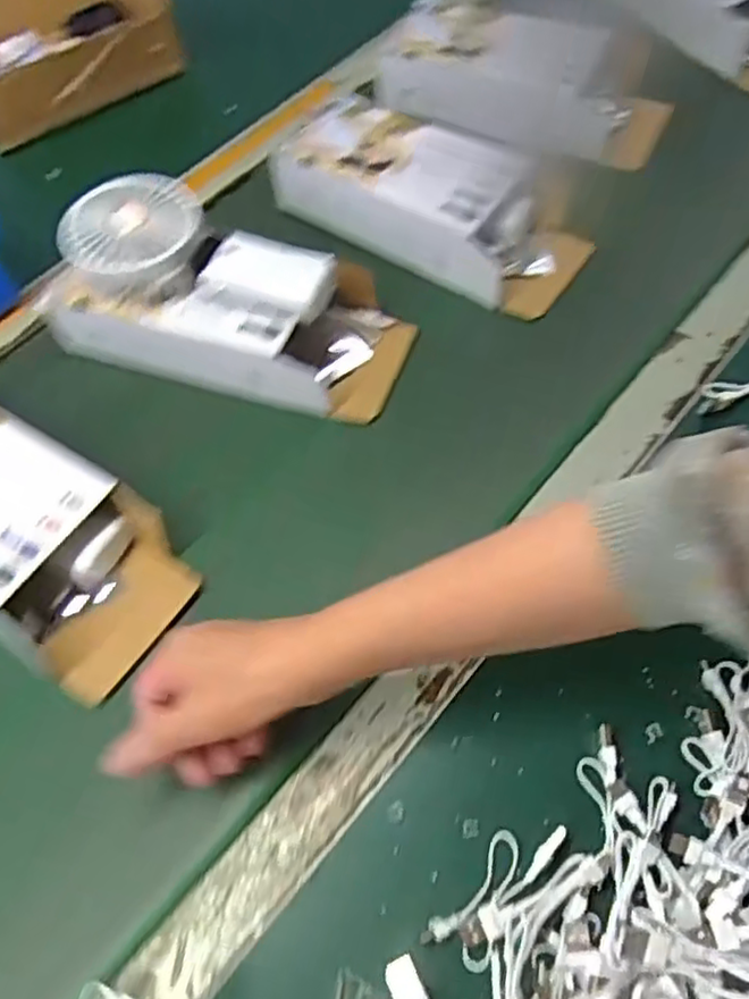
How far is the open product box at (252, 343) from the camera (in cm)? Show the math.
Edge pixels: (54, 278), (407, 358)
Physical size ~ 26.9 cm
Apparent size = sqrt((407 - 54)**2 + (358 - 278)**2) = 362 px
Focal length ~ 740 px
Depth = focal length * physical size / apparent size = 740 * 26.9 / 362 = 55.0 cm
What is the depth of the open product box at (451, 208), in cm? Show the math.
Edge pixels: (284, 139), (580, 274)
Physical size ~ 26.5 cm
Apparent size = sqrt((580 - 284)**2 + (274 - 139)**2) = 325 px
Depth = focal length * physical size / apparent size = 740 * 26.5 / 325 = 60.3 cm
